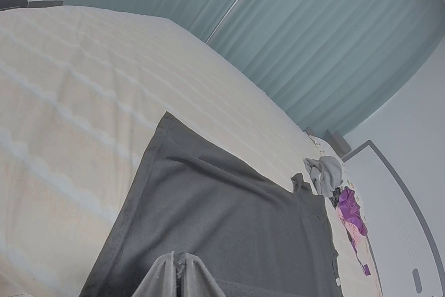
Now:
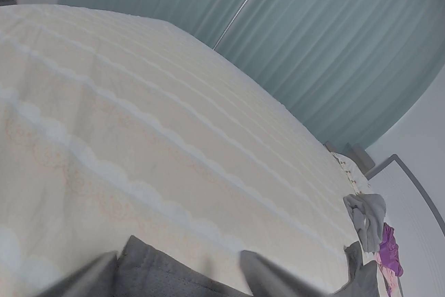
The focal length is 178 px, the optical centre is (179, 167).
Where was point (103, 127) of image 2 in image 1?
[149, 82]
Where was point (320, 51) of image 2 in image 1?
[301, 46]
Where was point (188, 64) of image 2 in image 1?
[185, 57]
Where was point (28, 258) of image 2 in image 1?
[134, 111]
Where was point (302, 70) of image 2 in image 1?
[285, 62]
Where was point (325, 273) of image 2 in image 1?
[267, 174]
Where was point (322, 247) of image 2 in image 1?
[266, 163]
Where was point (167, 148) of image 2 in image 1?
[175, 95]
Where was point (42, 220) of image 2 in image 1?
[136, 103]
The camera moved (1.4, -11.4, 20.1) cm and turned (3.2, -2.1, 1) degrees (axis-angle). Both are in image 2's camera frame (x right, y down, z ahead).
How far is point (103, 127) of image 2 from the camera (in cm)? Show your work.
Match in image 1: (149, 82)
Lens distortion: too large to triangulate
Estimated depth ≈ 14.2 cm
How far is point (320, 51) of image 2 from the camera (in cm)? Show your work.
Match in image 1: (301, 46)
Lens distortion: too large to triangulate
Estimated depth ≈ 95.8 cm
